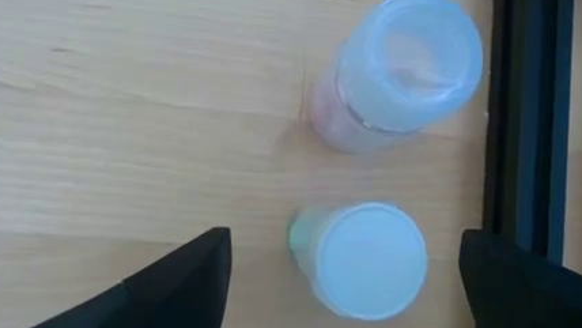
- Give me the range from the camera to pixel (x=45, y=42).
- ~14.8cm
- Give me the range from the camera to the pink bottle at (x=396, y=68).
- ~10.0cm
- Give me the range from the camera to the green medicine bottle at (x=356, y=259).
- ~9.3cm
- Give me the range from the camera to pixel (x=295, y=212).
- ~15.5cm
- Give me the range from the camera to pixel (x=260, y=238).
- ~15.2cm
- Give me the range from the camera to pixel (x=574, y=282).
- ~7.5cm
